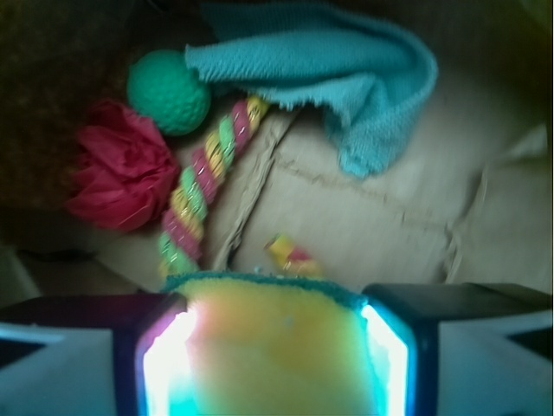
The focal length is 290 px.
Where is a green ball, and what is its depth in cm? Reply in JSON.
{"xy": [169, 91], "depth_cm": 12.3}
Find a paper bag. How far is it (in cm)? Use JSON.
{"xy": [389, 217], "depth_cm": 14.6}
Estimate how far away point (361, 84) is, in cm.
12.5
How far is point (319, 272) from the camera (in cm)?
14.7
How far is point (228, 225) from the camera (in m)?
0.153
